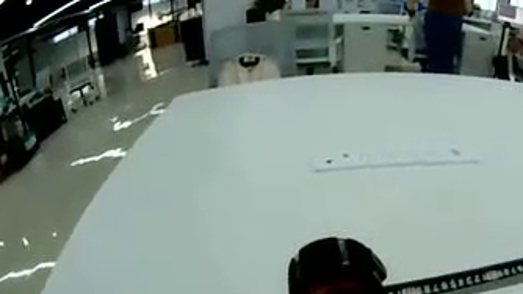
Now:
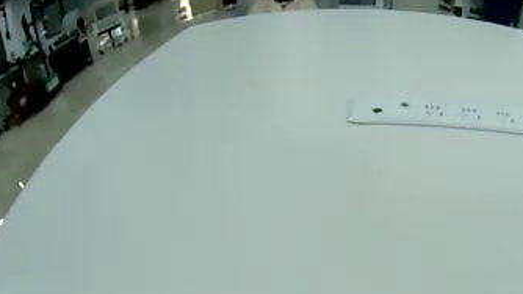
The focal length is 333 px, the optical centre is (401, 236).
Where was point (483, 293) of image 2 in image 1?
[393, 249]
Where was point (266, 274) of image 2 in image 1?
[280, 251]
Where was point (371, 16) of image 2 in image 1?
[323, 82]
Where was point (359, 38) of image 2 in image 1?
[316, 105]
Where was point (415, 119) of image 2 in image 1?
[361, 163]
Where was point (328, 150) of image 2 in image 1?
[305, 188]
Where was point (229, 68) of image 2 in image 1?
[226, 135]
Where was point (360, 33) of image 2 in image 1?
[317, 100]
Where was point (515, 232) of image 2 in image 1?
[415, 219]
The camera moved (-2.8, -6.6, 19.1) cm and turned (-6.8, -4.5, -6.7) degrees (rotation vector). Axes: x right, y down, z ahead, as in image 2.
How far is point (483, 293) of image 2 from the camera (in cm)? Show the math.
Same point in image 1: (393, 249)
Lens distortion: small
With the camera's turn undone = (393, 249) rotated by (6.8, 4.5, 6.7) degrees = (420, 210)
Disparity in y = 210 - 293 = -83 px
Pixels from centre = 210 - 236 = -26 px
Depth = (focal length · move down - pixels from centre · move ahead) / disparity = (333 · (-6.6) - (-26) · 19.1) / (-83) = (-2197.8 - (-496.6)) / (-83) = -1701.2 / (-83) = 20.5 cm
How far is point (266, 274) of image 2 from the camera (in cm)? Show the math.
Same point in image 1: (280, 251)
Lens distortion: too large to triangulate
Depth ≈ 19.2 cm
